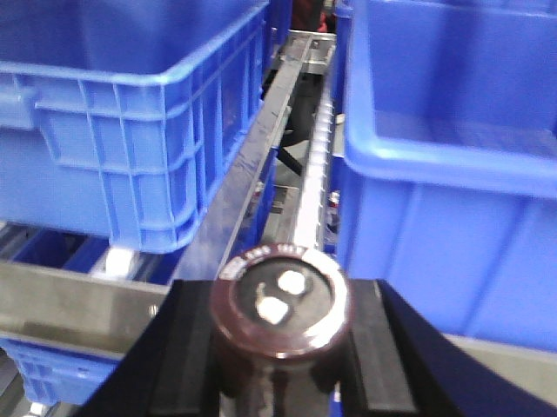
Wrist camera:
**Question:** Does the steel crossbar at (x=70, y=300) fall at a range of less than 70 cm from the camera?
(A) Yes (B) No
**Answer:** (A)

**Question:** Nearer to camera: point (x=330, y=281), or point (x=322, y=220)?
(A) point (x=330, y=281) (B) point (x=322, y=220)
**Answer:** (A)

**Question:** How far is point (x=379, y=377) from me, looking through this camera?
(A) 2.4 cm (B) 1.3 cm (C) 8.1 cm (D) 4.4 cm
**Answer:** (C)

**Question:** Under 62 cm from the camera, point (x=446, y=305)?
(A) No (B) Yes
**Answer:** (B)

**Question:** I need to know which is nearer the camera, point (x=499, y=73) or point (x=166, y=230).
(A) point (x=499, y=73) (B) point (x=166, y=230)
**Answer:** (B)

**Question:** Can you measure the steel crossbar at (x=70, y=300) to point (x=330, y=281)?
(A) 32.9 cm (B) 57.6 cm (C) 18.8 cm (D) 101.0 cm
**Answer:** (A)

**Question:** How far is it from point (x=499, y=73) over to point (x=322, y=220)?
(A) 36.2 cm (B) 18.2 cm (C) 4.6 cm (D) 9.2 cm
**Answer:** (A)

